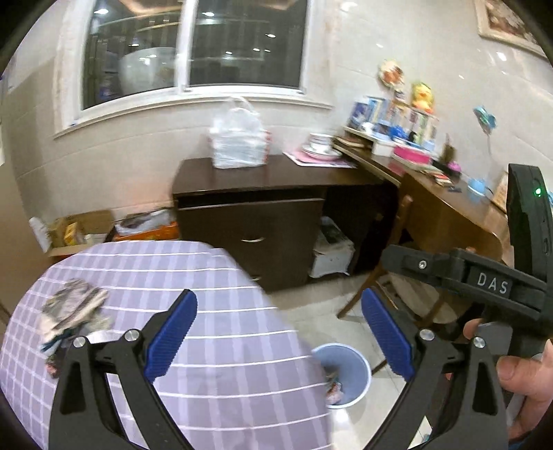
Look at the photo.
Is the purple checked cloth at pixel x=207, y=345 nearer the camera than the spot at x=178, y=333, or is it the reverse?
The spot at x=178, y=333

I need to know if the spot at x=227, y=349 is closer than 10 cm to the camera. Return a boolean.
False

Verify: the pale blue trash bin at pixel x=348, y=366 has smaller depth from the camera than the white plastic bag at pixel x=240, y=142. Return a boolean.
True

